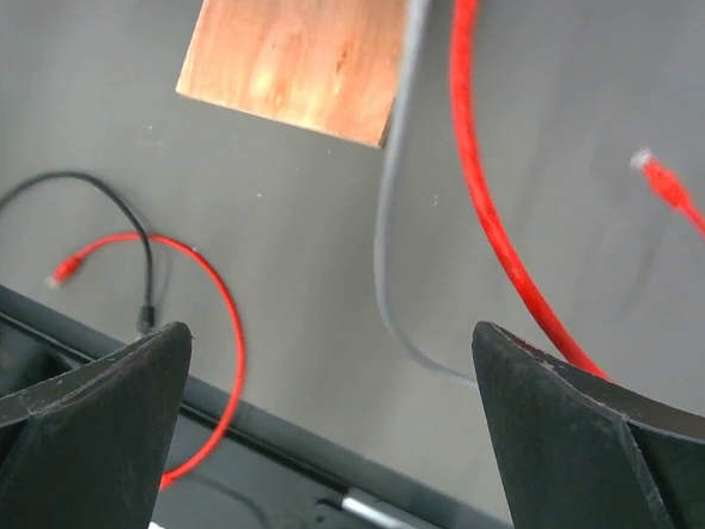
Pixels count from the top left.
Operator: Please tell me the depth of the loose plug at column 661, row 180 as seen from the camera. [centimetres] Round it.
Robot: 38 centimetres.
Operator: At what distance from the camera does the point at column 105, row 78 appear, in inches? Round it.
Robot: 20 inches.
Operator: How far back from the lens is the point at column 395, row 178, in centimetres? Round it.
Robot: 43 centimetres.
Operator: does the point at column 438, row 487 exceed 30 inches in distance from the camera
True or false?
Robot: False.
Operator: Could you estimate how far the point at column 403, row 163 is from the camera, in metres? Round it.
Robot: 0.43 metres.
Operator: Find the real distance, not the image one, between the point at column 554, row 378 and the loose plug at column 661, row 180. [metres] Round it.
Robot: 0.36 metres.
